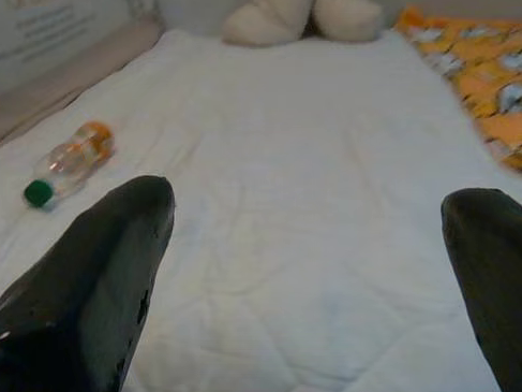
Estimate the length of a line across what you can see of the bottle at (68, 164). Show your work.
Real size ≈ 6.0 cm
Edge pixels: (54, 148), (83, 183)
Size in the image = √((83 − 54)² + (183 − 148)²) = 45 px
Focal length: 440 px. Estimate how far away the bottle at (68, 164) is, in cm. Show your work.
Depth = focal length × real size ÷ size in the image = 440 × 6.0 ÷ 45 = 58.7 cm
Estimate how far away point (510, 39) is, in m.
1.139
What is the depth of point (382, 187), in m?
0.559
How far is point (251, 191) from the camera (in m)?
0.560
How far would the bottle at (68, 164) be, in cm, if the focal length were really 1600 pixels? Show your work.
Depth = focal length × real size ÷ size in the image = 1600 × 6.0 ÷ 45 = 213.3 cm
